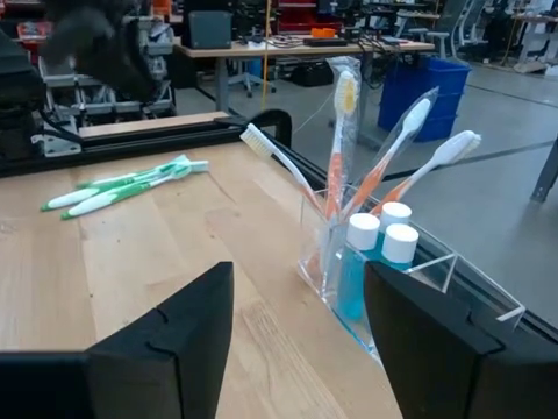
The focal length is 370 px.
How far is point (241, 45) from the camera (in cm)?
225.3
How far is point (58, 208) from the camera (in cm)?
46.7
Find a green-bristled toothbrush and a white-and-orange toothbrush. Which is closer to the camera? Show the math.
Green-bristled toothbrush: at (114, 196), depth ≈ 48.3 cm
White-and-orange toothbrush: at (347, 89), depth ≈ 29.6 cm
Depths: 29.6 < 48.3
Answer: white-and-orange toothbrush
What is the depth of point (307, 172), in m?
0.54
